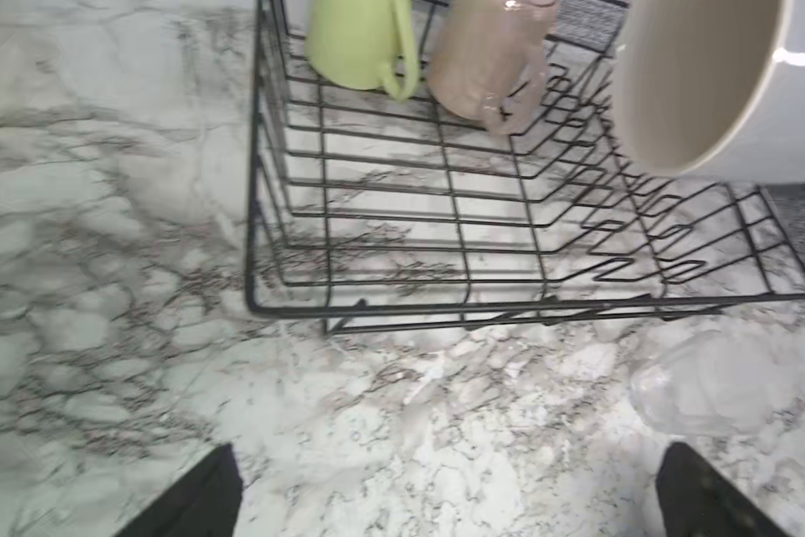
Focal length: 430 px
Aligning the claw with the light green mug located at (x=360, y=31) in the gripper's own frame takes 63mm left and 59mm up.
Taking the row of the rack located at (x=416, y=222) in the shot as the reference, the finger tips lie below it.
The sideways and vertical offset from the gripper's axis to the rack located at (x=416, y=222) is 20mm left and 80mm down.
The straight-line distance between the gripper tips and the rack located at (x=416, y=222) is 279mm.
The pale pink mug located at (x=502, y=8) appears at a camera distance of 337mm.
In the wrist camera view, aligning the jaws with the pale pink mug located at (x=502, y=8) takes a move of 48mm right and 75mm up.
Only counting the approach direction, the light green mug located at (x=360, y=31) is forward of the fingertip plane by 306mm.
